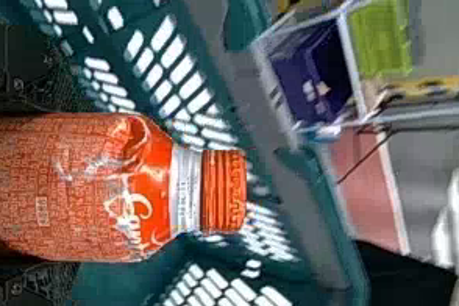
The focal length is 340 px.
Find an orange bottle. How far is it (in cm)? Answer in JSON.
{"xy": [75, 188], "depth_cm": 12.6}
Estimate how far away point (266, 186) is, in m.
0.284
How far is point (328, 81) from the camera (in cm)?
163.5
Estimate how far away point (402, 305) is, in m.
2.022
